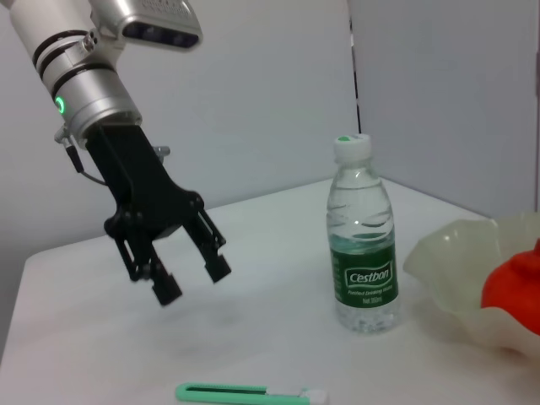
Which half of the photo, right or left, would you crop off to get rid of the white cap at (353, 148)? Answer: Right
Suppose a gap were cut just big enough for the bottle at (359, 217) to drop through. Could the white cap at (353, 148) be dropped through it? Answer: Yes
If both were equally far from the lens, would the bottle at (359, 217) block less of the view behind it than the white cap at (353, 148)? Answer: No
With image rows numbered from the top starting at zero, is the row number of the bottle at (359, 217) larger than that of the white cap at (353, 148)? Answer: Yes
